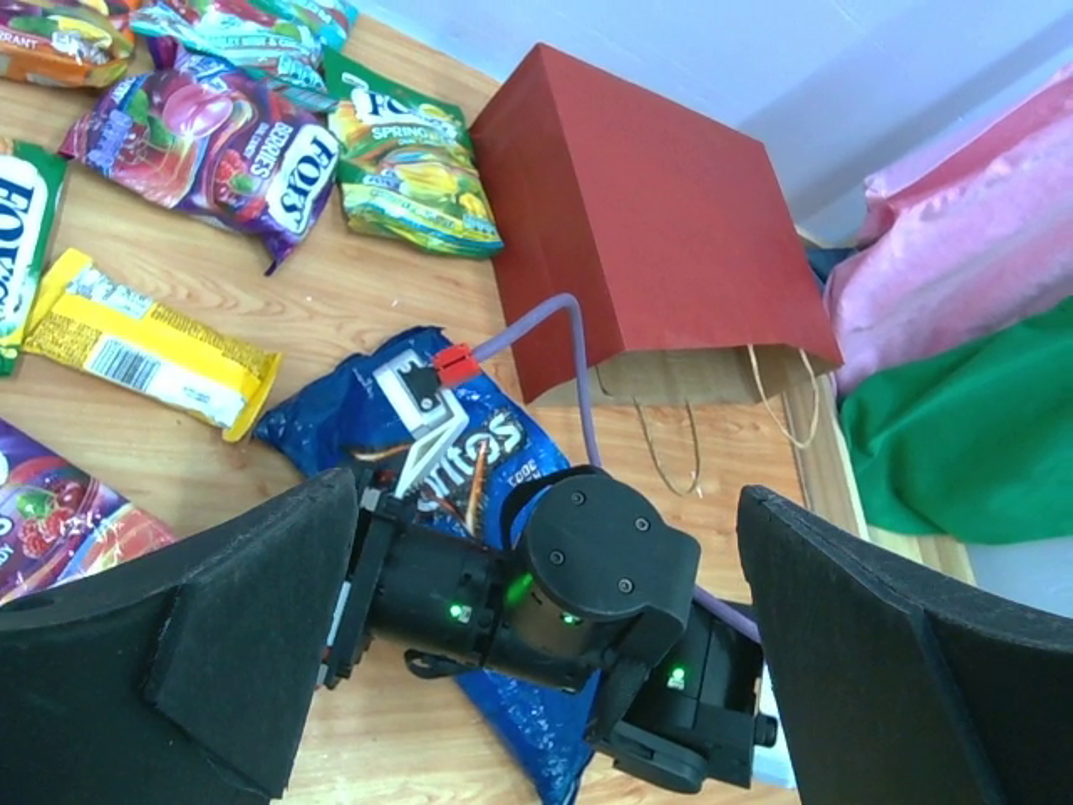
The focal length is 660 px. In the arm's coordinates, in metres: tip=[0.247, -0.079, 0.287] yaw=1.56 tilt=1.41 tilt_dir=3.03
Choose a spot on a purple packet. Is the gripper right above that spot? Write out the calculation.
Purple packet: at (198, 135)
Spot straight below the gripper: (252, 643)
Gap right in the picture: about -0.111 m
Gap up in the picture: about 0.281 m
Picture right, in the arm's axes = (cos(yaw), sin(yaw)) = (cos(1.56), sin(1.56)) = (0.011, 1.000)
Picture up, in the arm's axes = (-sin(yaw), cos(yaw)) = (-1.000, 0.011)
Move = gap right * picture right + gap up * picture up = -0.111 * (0.011, 1.000) + 0.281 * (-1.000, 0.011) = (-0.282, -0.108) m
New position = tip + move = (0.247, -0.079) + (-0.282, -0.108) = (-0.035, -0.187) m
Distance to move = sqrt((-0.282)^2 + (-0.108)^2) = 0.302 m
Lined up (within 0.02 m)? 0.302 >= 0.02, so no
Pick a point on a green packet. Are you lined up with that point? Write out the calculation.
Green packet: at (408, 171)
Spot straight below the gripper: (252, 643)
Gap right in the picture: about 0.024 m
Gap up in the picture: about 0.345 m
Picture right, in the arm's axes = (cos(yaw), sin(yaw)) = (cos(1.56), sin(1.56)) = (0.011, 1.000)
Picture up, in the arm's axes = (-sin(yaw), cos(yaw)) = (-1.000, 0.011)
Move = gap right * picture right + gap up * picture up = 0.024 * (0.011, 1.000) + 0.345 * (-1.000, 0.011) = (-0.345, 0.028) m
New position = tip + move = (0.247, -0.079) + (-0.345, 0.028) = (-0.098, -0.051) m
Distance to move = sqrt((-0.345)^2 + 0.028^2) = 0.346 m
Lined up (within 0.02 m)? 0.346 >= 0.02, so no
